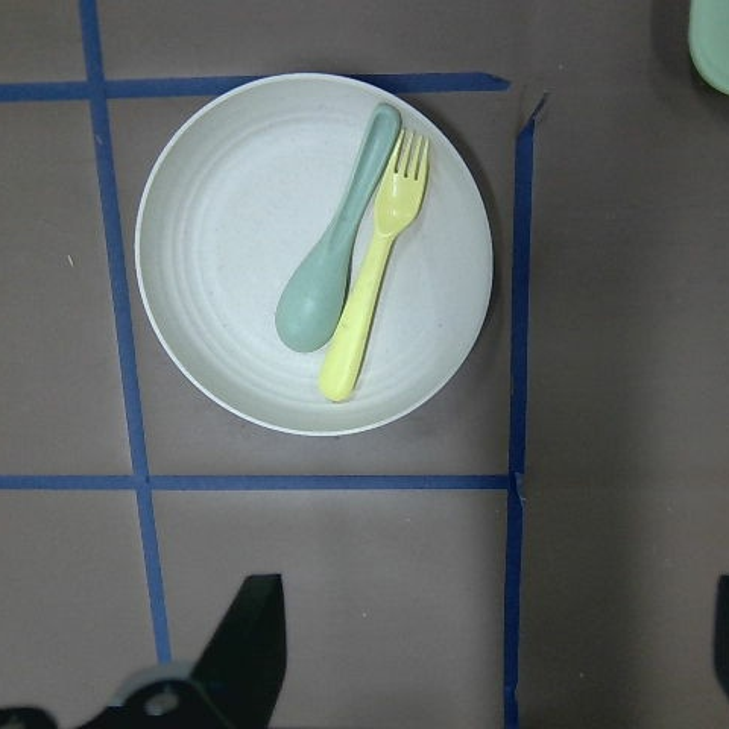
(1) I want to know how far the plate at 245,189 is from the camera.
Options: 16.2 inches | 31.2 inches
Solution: 16.2 inches
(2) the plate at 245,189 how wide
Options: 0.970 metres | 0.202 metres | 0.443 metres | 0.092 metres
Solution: 0.202 metres
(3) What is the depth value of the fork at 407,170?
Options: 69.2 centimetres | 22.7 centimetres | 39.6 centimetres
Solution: 39.6 centimetres
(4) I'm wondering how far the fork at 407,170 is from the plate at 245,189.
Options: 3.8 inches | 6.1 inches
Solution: 3.8 inches
